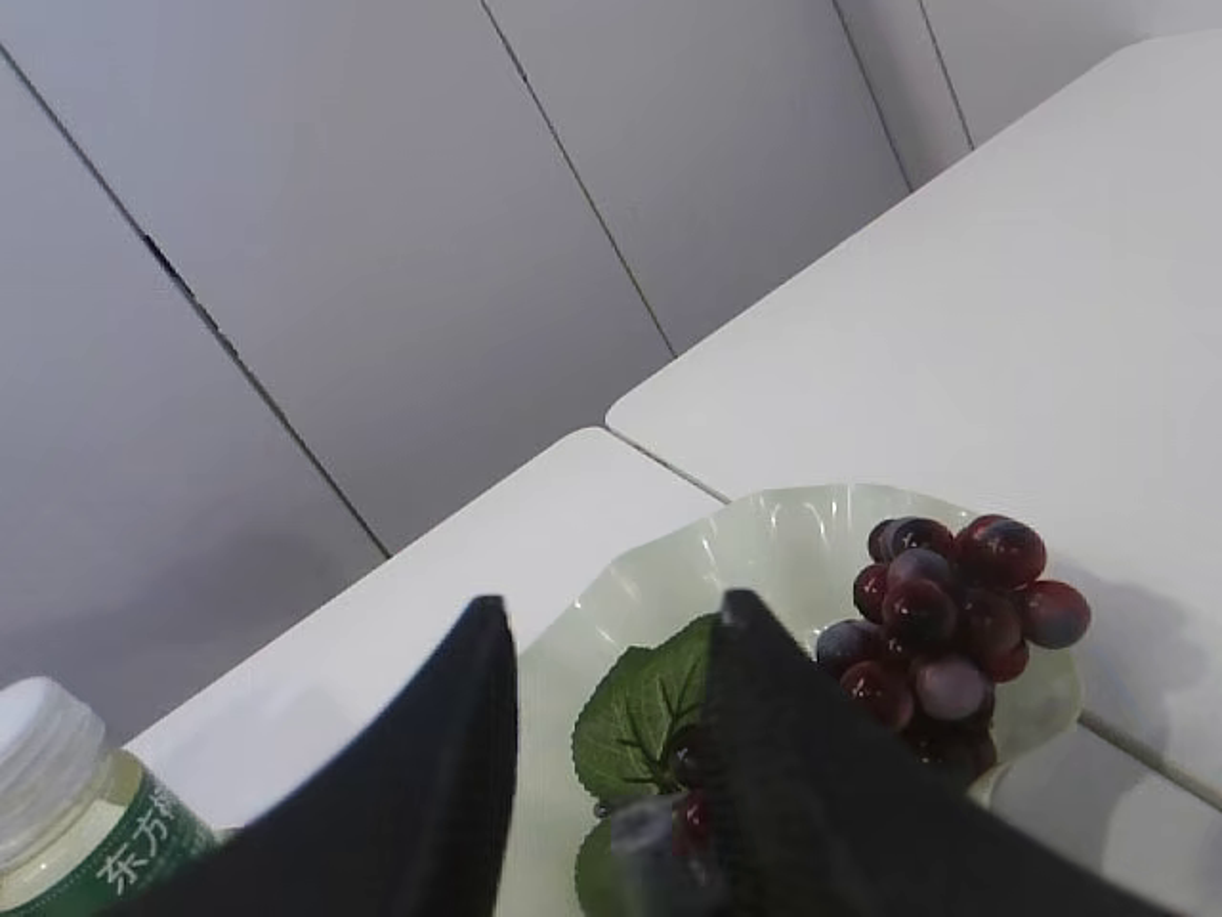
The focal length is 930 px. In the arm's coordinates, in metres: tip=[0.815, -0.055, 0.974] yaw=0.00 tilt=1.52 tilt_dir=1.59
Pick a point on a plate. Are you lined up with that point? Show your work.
Plate: pixel (764, 554)
Going straight down, the gripper lands: below the image
Gap right in the image: about 0.003 m
Gap up in the image: about 0.239 m
Image right, in the arm's axes = (cos(yaw), sin(yaw)) = (cos(0.00), sin(0.00)) = (1.000, 0.000)
Image up, in the arm's axes = (-sin(yaw), cos(yaw)) = (0.000, 1.000)
Move = gap right * image right + gap up * image up = 0.003 * (1.000, 0.000) + 0.239 * (0.000, 1.000) = (0.003, 0.239) m
Goal = tip + move = (0.815, -0.055) + (0.003, 0.239) = (0.818, 0.184) m
Distance to move = sqrt(0.003^2 + 0.239^2) = 0.239 m
Lined up (within 0.02 m)? 0.239 >= 0.02, so no
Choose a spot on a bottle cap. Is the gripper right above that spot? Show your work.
Bottle cap: pixel (48, 767)
Going straight down, the gripper lands: below the image
Gap right in the image: about -0.140 m
Gap up in the image: about 0.051 m
Image right, in the arm's axes = (cos(yaw), sin(yaw)) = (cos(0.00), sin(0.00)) = (1.000, 0.000)
Image up, in the arm's axes = (-sin(yaw), cos(yaw)) = (0.000, 1.000)
Move = gap right * image right + gap up * image up = -0.140 * (1.000, 0.000) + 0.051 * (0.000, 1.000) = (-0.140, 0.051) m
Goal = tip + move = (0.815, -0.055) + (-0.140, 0.051) = (0.675, -0.004) m
Distance to move = sqrt((-0.140)^2 + 0.051^2) = 0.149 m
Lined up (within 0.02 m)? 0.149 >= 0.02, so no
